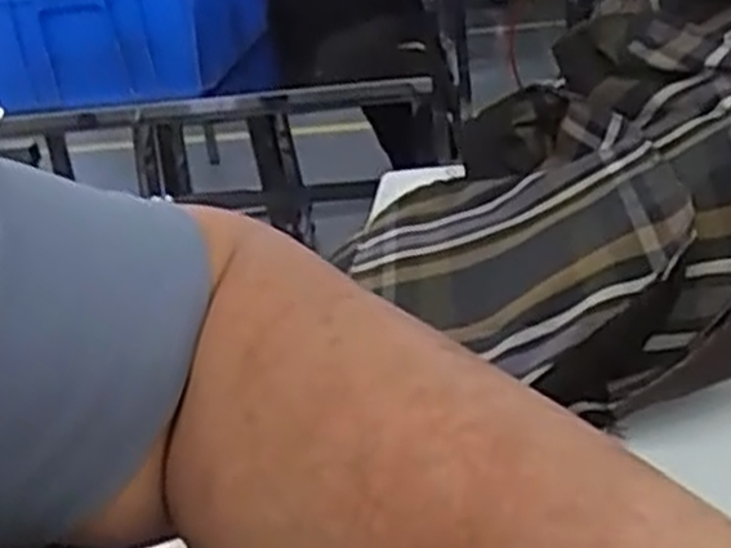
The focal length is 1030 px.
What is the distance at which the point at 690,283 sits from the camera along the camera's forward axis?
0.374m

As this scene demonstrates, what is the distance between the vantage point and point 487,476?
23.0cm

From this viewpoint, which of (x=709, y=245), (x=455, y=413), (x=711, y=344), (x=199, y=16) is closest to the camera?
(x=455, y=413)

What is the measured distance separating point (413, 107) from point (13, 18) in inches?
23.97

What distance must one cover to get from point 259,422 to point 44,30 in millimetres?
1364

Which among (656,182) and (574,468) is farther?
(656,182)

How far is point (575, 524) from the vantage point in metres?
0.211

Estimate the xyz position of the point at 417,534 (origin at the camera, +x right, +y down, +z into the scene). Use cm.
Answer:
(1.2, 5.9, 23.3)

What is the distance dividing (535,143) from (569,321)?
16.9 centimetres

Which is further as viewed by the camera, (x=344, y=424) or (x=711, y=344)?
(x=711, y=344)

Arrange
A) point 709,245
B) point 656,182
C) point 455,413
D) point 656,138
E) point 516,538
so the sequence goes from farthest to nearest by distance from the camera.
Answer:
1. point 656,138
2. point 656,182
3. point 709,245
4. point 455,413
5. point 516,538

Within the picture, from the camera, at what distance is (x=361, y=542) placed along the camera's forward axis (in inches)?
9.67

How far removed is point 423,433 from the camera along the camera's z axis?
24.5 cm

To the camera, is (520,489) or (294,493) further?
(294,493)

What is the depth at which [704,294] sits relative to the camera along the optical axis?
37.2 cm

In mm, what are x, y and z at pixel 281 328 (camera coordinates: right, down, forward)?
(-23, 15, 284)

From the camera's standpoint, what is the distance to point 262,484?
26.8 centimetres

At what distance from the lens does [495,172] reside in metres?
0.552

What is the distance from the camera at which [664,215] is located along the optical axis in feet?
1.298

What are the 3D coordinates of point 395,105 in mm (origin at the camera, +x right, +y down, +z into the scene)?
(44, -249, 1506)

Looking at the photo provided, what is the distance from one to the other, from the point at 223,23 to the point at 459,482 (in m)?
1.516

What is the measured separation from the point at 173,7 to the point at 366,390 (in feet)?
4.290

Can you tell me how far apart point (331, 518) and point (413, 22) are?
170.7cm
